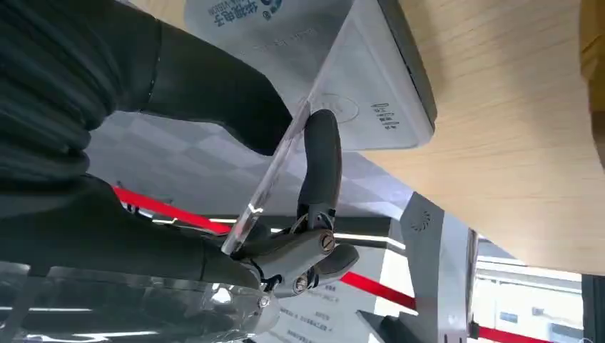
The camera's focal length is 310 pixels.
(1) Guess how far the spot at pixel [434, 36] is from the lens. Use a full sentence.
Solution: From the viewpoint of this photo, the spot at pixel [434, 36] is 13.9 cm away.
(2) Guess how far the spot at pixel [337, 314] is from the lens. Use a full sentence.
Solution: From the viewpoint of this photo, the spot at pixel [337, 314] is 320.0 cm away.
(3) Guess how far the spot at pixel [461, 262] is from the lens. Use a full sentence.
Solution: From the viewpoint of this photo, the spot at pixel [461, 262] is 120.3 cm away.
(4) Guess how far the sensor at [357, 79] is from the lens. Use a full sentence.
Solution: From the viewpoint of this photo, the sensor at [357, 79] is 14.0 cm away.
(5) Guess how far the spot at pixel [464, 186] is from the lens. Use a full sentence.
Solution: From the viewpoint of this photo, the spot at pixel [464, 186] is 27.6 cm away.
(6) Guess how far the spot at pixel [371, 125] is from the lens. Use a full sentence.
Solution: From the viewpoint of this photo, the spot at pixel [371, 125] is 16.8 cm away.
